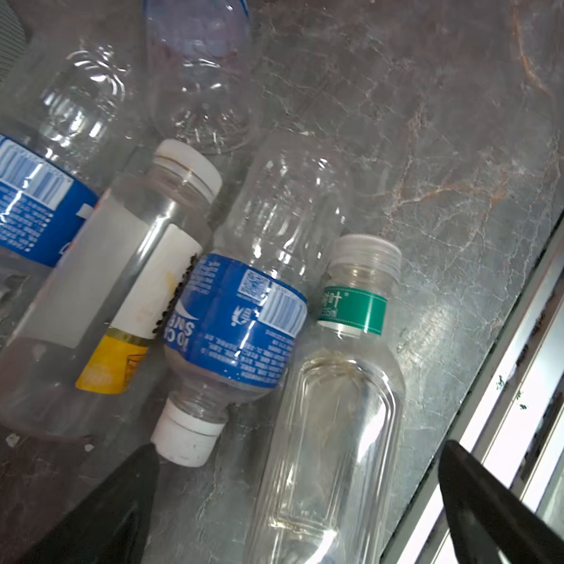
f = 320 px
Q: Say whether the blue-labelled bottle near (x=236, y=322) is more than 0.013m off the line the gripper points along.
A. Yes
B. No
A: A
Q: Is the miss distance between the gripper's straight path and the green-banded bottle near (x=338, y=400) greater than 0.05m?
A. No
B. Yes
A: A
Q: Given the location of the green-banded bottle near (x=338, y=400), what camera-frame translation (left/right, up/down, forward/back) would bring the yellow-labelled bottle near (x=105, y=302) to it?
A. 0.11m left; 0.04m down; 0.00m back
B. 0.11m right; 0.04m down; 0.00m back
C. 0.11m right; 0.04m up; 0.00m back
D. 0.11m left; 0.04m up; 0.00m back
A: B
